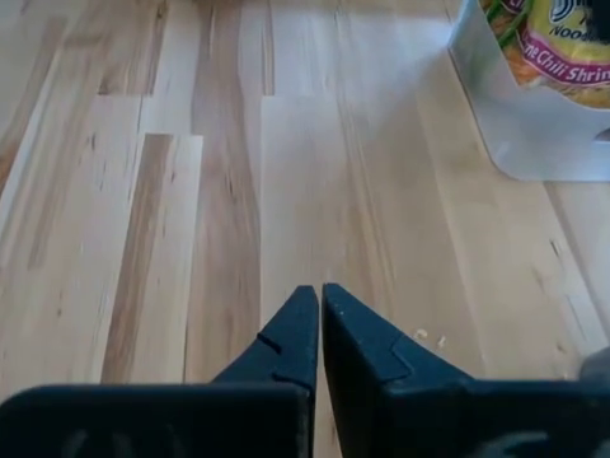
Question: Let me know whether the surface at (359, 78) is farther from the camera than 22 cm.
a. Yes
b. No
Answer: a. Yes

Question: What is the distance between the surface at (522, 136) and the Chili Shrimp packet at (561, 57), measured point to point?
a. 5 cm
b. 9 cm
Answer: a. 5 cm

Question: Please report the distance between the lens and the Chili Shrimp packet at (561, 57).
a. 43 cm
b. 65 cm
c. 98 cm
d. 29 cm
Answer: d. 29 cm

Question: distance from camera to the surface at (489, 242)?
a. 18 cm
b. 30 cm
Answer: b. 30 cm

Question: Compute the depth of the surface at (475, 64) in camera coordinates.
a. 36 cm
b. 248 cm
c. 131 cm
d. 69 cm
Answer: a. 36 cm

